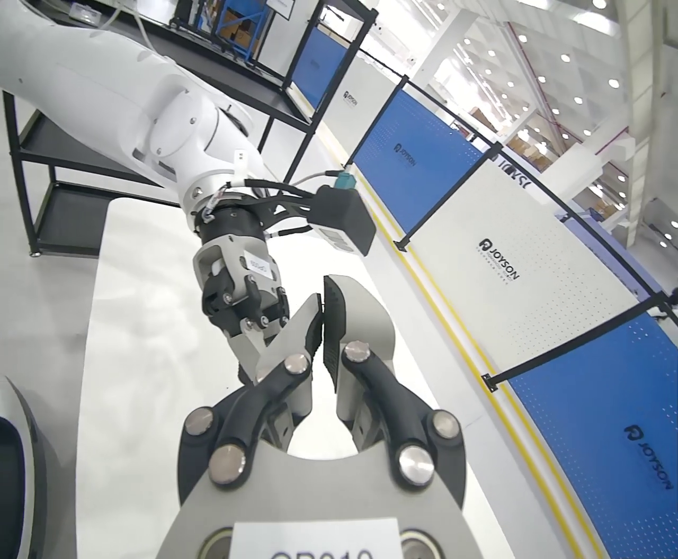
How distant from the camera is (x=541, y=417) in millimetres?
1368

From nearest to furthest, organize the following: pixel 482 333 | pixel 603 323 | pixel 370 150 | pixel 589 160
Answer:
pixel 603 323 < pixel 482 333 < pixel 370 150 < pixel 589 160

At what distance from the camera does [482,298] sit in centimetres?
151.4

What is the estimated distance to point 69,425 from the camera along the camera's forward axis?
1.677 feet

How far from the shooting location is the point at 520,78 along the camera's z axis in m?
3.506

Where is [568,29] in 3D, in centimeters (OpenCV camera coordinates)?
(225.7, -229.0, 225.5)

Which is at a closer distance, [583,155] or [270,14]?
[270,14]

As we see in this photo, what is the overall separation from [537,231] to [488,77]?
387.5cm

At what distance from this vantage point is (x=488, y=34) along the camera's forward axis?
10.454 ft

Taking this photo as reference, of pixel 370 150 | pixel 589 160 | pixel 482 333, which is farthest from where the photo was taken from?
pixel 589 160

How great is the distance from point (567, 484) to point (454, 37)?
4551 mm

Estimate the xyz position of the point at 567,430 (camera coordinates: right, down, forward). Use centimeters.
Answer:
(123.0, 89.4, 128.5)

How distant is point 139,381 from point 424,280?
1.603m

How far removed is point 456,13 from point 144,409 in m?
4.525

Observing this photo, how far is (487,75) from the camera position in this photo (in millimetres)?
3810

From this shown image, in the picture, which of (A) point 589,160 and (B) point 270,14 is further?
(A) point 589,160

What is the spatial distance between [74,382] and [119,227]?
0.493m

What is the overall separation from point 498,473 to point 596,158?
361.3 centimetres

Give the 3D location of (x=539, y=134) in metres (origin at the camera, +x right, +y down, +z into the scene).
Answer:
(3.138, -2.026, 3.884)

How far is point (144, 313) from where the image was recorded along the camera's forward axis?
0.327 metres

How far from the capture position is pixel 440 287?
1.658m

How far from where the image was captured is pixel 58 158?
0.563 meters
